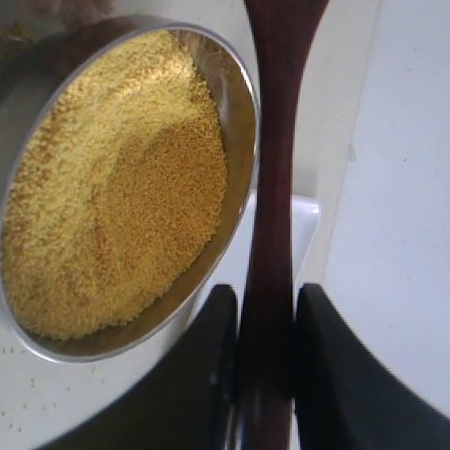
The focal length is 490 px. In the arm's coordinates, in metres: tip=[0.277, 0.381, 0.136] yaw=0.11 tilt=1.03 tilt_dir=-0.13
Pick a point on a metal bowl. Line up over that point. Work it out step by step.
Metal bowl: pixel (23, 92)
Where the gripper would land: (13, 199)
Error right in the picture ~ 0.010 m
Error up in the picture ~ 0.035 m
Picture right, in the arm's axes = (cos(yaw), sin(yaw)) = (cos(0.11), sin(0.11)) = (0.994, 0.110)
Picture up, in the arm's axes = (-sin(yaw), cos(yaw)) = (-0.110, 0.994)
Move = error right * picture right + error up * picture up = 0.010 * (0.994, 0.110) + 0.035 * (-0.110, 0.994) = (0.006, 0.036) m
New position = tip + move = (0.277, 0.381) + (0.006, 0.036) = (0.283, 0.417) m
Distance to move = sqrt(0.006**2 + 0.036**2) = 0.036 m
Lined up before moving (within 0.02 m)? 0.036 >= 0.02, so no
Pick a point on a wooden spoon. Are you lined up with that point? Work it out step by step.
Wooden spoon: pixel (285, 0)
Where the gripper would land: (13, 199)
Error right in the picture ~ 0.023 m
Error up in the picture ~ 0.069 m
Picture right, in the arm's axes = (cos(yaw), sin(yaw)) = (cos(0.11), sin(0.11)) = (0.994, 0.110)
Picture up, in the arm's axes = (-sin(yaw), cos(yaw)) = (-0.110, 0.994)
Move = error right * picture right + error up * picture up = 0.023 * (0.994, 0.110) + 0.069 * (-0.110, 0.994) = (0.015, 0.071) m
New position = tip + move = (0.277, 0.381) + (0.015, 0.071) = (0.292, 0.452) m
Distance to move = sqrt(0.015**2 + 0.071**2) = 0.073 m
Lined up (within 0.02 m)? 0.073 >= 0.02, so no
